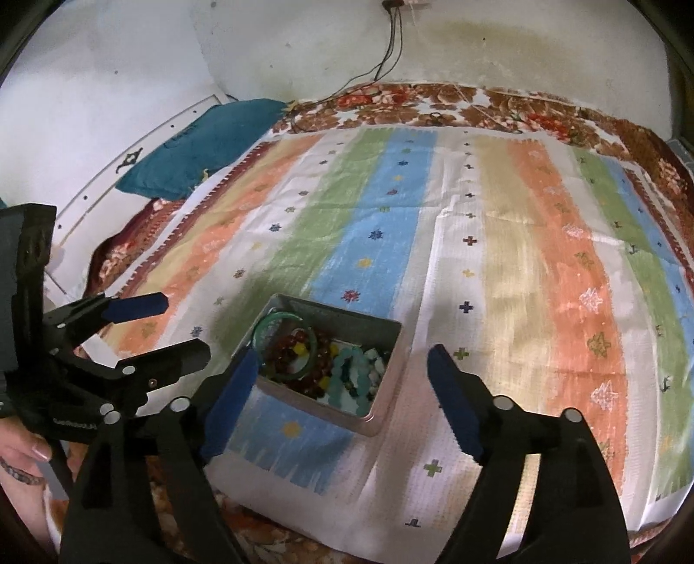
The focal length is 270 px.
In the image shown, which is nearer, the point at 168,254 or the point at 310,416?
the point at 310,416

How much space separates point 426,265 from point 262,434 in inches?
10.95

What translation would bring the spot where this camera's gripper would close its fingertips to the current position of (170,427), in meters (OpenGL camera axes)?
(-0.056, -0.008, 0.069)

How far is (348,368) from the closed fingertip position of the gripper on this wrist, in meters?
0.15

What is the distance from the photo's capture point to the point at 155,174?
0.70m

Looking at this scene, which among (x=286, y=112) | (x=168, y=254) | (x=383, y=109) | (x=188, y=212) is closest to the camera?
(x=168, y=254)

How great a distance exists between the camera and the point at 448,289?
0.30m

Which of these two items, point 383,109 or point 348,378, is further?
point 383,109

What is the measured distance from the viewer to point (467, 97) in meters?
0.66

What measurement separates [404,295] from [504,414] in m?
0.25

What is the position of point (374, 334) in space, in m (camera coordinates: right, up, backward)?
(0.027, -0.049, -0.254)

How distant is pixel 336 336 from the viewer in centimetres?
28.9

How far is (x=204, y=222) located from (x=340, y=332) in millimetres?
463

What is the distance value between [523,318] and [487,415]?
242 millimetres

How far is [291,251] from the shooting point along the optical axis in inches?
16.18

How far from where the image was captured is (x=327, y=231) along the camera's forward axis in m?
0.43

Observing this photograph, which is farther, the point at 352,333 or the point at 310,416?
the point at 352,333

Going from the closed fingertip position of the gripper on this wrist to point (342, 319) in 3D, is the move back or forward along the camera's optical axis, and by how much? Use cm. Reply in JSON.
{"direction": "forward", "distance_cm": 13.2}

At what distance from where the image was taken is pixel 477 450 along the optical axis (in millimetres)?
62

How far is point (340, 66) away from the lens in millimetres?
785

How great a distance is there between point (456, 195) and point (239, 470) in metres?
0.49

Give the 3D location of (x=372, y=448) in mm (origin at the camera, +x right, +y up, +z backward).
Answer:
(23, -148, -206)

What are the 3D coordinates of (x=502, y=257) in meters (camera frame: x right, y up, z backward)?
(0.208, 0.034, -0.311)

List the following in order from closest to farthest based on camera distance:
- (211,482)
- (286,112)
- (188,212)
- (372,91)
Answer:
(211,482) → (188,212) → (372,91) → (286,112)

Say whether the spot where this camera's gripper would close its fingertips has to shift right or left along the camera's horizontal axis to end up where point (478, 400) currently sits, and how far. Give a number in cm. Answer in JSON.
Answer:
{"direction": "right", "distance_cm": 4.5}

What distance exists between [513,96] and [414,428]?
3.243 feet

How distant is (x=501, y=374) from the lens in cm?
22.0
